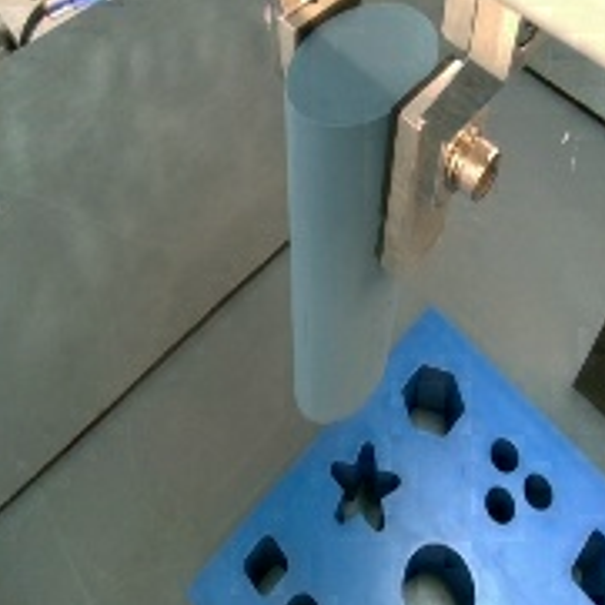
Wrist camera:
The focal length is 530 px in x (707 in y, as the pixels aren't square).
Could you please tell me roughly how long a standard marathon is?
About 42.2 kilometres
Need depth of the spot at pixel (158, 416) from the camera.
43.3 centimeters
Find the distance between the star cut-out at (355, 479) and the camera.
36.6 centimeters
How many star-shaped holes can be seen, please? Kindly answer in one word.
One
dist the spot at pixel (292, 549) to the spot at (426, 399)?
13.8 centimeters
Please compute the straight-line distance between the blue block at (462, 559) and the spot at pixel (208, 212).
29.2 centimeters
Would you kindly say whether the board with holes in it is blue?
Yes, the board with holes in it is blue.
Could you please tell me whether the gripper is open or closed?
The gripper is closed around the object it is holding.
